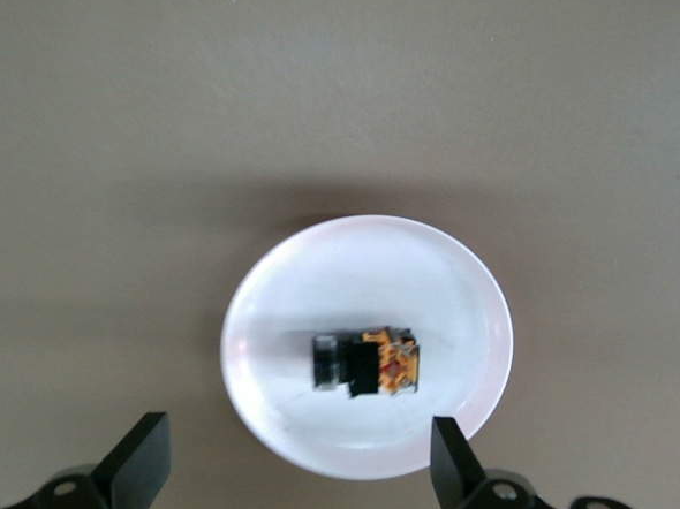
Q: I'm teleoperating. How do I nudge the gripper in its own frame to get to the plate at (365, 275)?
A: Right: 3.3cm, up: 3.8cm, forward: 12.9cm
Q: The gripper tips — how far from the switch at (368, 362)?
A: 11.5cm
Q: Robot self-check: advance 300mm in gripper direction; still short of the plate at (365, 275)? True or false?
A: False
